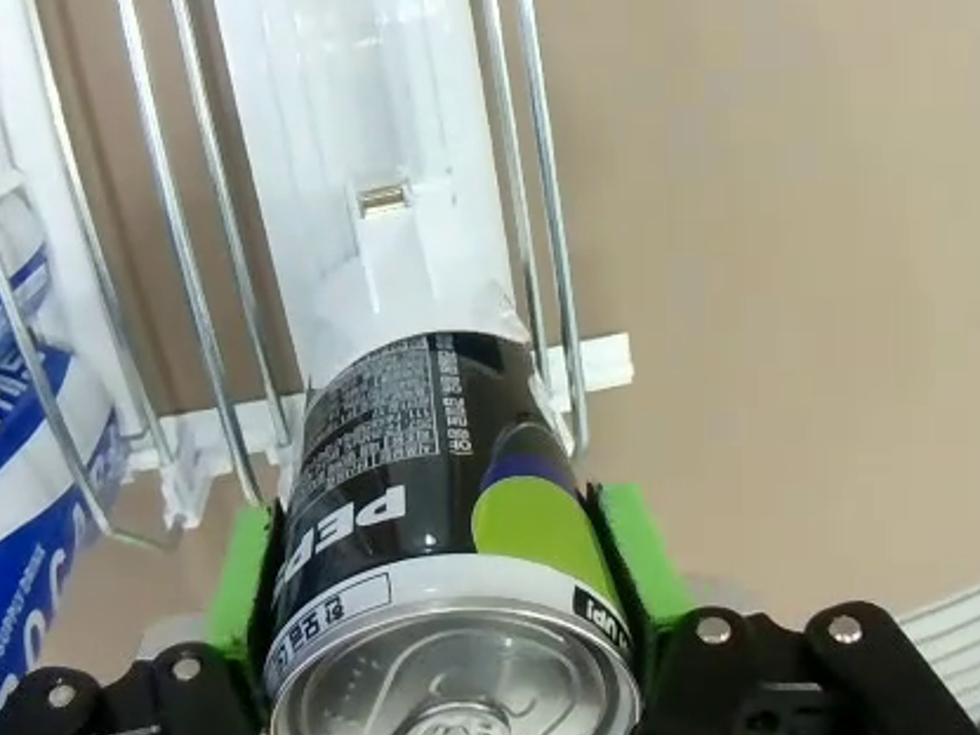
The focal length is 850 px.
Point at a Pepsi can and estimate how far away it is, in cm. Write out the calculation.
Location: (427, 444)
Edge pixels: (272, 575), (627, 575)
Size in pixels = 627 - 272 = 355 px
Real size ≈ 5.4 cm
Distance = focal length · real size / size in pixels = 850 · 5.4 / 355 = 12.9 cm
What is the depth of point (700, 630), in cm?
10.0
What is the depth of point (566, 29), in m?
0.223
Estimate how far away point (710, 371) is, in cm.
26.4
